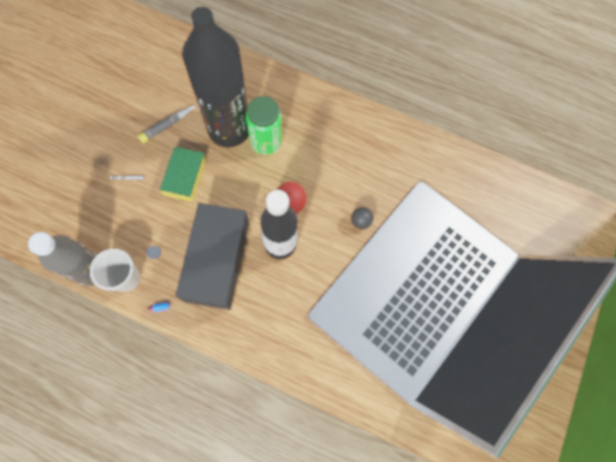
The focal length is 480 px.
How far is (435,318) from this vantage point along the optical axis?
0.85 meters

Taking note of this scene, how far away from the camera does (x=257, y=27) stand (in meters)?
2.01

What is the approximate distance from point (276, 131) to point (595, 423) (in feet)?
2.32

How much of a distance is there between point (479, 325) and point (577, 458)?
247 mm

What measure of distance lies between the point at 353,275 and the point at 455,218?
0.22m

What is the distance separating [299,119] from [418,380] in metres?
0.54

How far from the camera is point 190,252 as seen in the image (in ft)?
2.66

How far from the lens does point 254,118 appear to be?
2.735ft

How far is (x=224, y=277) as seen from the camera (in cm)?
80.1

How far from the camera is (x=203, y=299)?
78.9cm

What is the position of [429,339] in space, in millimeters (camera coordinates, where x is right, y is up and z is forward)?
(213, -189, 844)

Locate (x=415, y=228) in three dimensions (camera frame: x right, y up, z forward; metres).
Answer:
(0.201, 0.004, 0.903)

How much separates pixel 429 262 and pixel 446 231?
7.0cm

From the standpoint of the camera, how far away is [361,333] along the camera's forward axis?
0.84 metres

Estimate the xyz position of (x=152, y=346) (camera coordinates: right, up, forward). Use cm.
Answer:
(-52.4, -38.9, 163.1)

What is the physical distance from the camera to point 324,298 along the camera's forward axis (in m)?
0.86

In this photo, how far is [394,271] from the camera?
878mm
